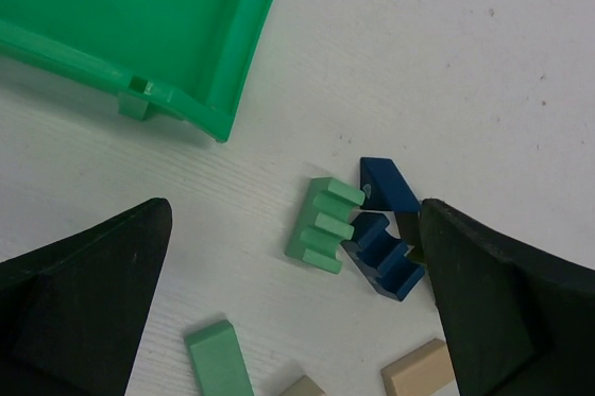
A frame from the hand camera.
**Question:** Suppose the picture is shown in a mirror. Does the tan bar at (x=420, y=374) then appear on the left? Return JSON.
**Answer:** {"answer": "yes"}

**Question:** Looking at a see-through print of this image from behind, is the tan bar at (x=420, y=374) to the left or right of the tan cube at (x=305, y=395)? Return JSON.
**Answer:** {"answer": "left"}

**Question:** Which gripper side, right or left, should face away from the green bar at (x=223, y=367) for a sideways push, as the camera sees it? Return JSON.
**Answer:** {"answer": "right"}

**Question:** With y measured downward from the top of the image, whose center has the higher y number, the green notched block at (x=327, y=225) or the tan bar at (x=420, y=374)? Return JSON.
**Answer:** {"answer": "the tan bar"}

